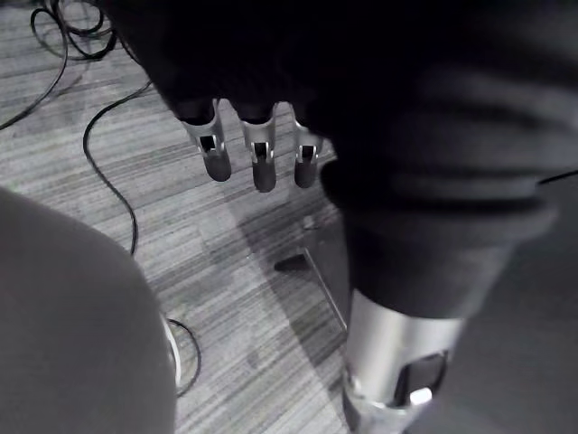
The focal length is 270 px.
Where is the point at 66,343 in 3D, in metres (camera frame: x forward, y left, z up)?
(0.130, 0.111, -0.056)

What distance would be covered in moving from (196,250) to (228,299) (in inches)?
5.06

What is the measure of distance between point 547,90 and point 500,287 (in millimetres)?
209

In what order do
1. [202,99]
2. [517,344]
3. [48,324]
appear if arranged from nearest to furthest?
[202,99]
[48,324]
[517,344]

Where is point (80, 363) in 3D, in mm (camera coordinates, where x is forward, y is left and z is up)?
(132, 105, -66)

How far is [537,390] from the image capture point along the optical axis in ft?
0.689

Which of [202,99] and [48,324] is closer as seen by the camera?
[202,99]

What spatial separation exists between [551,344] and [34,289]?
313 mm

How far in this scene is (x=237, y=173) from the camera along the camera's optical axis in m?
0.672

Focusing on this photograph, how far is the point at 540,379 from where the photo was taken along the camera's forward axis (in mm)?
205

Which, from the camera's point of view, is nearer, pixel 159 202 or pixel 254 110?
pixel 254 110

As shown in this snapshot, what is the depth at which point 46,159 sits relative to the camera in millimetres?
506

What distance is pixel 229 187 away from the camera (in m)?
0.658

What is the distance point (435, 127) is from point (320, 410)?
2.482ft

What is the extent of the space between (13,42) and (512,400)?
0.938m

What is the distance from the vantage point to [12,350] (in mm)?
110

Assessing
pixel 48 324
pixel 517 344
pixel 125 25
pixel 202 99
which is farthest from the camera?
pixel 517 344

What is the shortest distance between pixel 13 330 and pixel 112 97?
24.69 inches

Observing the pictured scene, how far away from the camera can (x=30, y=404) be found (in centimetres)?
10.7

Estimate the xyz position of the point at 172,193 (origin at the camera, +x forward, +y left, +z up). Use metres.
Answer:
(0.598, 0.272, 0.075)

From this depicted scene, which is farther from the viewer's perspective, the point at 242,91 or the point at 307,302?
the point at 307,302

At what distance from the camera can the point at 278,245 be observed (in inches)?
26.96

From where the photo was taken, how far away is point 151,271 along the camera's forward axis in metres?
0.552
